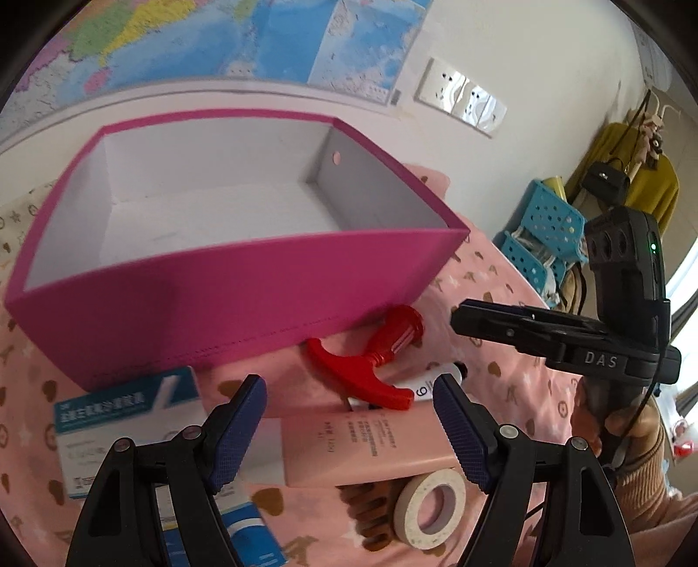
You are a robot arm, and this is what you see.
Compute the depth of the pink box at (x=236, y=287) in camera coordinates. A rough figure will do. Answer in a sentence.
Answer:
The pink box at (x=236, y=287) lies at roughly 114 mm from the camera.
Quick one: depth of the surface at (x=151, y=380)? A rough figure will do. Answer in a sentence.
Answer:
The surface at (x=151, y=380) has a depth from the camera of 126 mm.
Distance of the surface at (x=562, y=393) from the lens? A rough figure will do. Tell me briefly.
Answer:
The surface at (x=562, y=393) is at a depth of 251 mm.
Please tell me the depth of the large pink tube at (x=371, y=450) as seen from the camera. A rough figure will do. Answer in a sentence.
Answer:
In camera coordinates, the large pink tube at (x=371, y=450) has a depth of 130 mm.
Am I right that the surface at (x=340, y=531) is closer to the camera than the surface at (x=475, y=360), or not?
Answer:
Yes.
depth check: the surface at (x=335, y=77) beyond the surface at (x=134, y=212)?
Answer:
Yes.
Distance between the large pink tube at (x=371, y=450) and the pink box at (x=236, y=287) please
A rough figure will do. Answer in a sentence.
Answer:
The Euclidean distance from the large pink tube at (x=371, y=450) to the pink box at (x=236, y=287) measures 108 mm.
